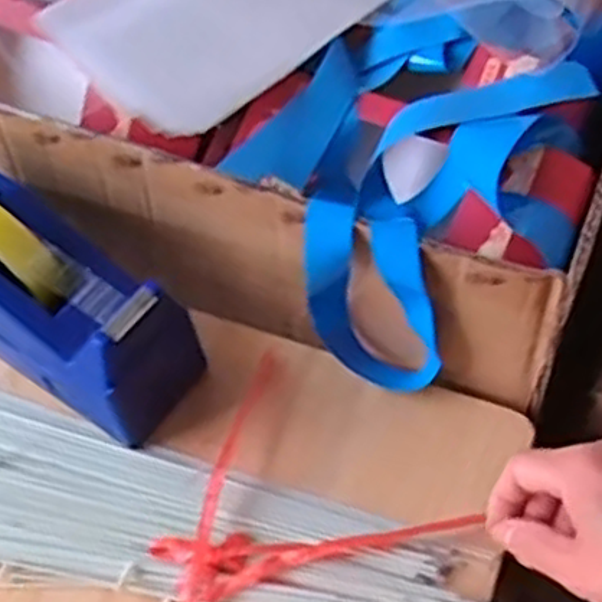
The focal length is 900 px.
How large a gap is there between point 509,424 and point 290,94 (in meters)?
0.24

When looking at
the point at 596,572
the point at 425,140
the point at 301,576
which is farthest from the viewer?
the point at 425,140

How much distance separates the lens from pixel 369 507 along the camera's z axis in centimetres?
50.2

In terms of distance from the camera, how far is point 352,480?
1.668ft

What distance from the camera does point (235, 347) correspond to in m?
0.57

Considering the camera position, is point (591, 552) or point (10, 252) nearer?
point (591, 552)

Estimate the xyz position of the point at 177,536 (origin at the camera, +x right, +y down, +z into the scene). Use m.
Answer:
(-0.065, 0.125, 0.480)

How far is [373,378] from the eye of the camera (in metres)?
0.54

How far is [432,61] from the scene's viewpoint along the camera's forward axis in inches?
21.76

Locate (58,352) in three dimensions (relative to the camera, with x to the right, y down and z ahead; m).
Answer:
(-0.130, 0.027, 0.487)

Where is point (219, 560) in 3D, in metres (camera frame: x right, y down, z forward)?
(-0.042, 0.136, 0.473)

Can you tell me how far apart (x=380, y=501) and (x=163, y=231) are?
0.697 ft

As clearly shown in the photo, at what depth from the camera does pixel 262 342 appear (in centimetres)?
56.9

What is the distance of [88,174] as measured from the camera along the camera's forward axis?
21.71 inches

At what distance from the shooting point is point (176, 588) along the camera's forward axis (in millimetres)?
469

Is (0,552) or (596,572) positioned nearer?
(596,572)

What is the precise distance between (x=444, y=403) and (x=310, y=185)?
0.15 meters

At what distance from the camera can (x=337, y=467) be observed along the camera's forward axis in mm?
511

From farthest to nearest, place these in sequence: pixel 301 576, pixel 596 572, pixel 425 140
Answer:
pixel 425 140, pixel 301 576, pixel 596 572

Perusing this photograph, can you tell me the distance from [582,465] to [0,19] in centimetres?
43.3

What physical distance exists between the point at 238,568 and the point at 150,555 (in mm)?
47

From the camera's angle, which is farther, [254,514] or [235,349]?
[235,349]

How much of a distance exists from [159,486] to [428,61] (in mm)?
301
